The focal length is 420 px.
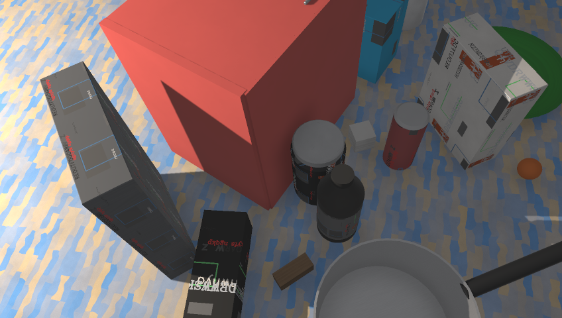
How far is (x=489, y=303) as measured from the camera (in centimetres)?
61.3

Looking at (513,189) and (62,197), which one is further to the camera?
(62,197)

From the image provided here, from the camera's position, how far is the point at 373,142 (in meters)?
0.74

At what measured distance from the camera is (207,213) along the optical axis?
2.110ft

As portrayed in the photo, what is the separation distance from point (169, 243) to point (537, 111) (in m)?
0.67

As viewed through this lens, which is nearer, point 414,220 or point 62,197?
point 414,220

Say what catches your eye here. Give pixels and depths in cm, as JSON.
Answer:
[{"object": "box", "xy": [477, 90], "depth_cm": 61.1}, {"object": "block", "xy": [361, 136], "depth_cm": 73.0}]

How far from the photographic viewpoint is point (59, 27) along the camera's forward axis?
98.6 centimetres

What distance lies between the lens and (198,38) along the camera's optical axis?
1.627 ft

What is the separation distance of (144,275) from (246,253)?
17.1cm

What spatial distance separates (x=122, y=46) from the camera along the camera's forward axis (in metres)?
0.54

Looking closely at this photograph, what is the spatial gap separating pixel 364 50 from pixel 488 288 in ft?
1.51

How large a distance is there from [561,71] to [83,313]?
943 mm

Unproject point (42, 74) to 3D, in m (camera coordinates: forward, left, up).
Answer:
(0.913, 0.523, 0.185)

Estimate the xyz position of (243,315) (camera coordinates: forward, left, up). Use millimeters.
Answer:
(629, 57, -236)

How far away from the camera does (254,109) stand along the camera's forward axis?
480 mm

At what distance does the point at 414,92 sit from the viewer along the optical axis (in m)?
0.82

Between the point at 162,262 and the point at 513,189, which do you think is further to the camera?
the point at 513,189
